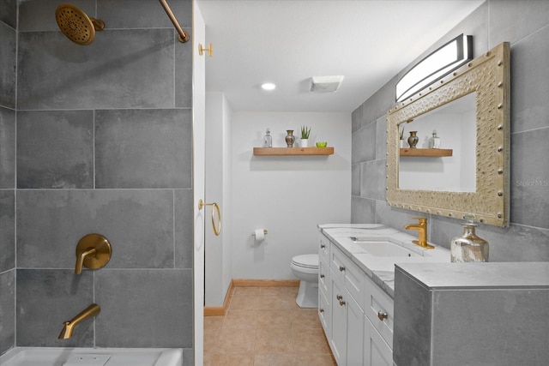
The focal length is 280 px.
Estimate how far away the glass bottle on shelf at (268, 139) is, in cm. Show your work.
Endpoints: (267, 128), (268, 147)
Actual span ≈ 24.0 cm
Span in pixels = √((268 - 267)² + (147 - 128)²) = 19 px
Depth = focal length · actual span / span in pixels = 280 · 24.0 / 19 = 353.7 cm
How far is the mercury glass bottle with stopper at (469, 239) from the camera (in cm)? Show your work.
Endpoints: (469, 214), (469, 262)
Actual span ≈ 19.9 cm
Span in pixels = 262 - 214 = 48 px
Depth = focal length · actual span / span in pixels = 280 · 19.9 / 48 = 116.1 cm
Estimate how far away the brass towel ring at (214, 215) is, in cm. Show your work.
Endpoints: (199, 199), (220, 233)
Actual span ≈ 20.6 cm
Span in pixels = √((220 - 199)² + (233 - 199)²) = 40 px
Depth = focal length · actual span / span in pixels = 280 · 20.6 / 40 = 144.2 cm
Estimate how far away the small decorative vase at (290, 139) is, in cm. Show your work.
Endpoints: (290, 129), (290, 147)
Actual span ≈ 22.1 cm
Span in pixels = 147 - 129 = 18 px
Depth = focal length · actual span / span in pixels = 280 · 22.1 / 18 = 343.8 cm
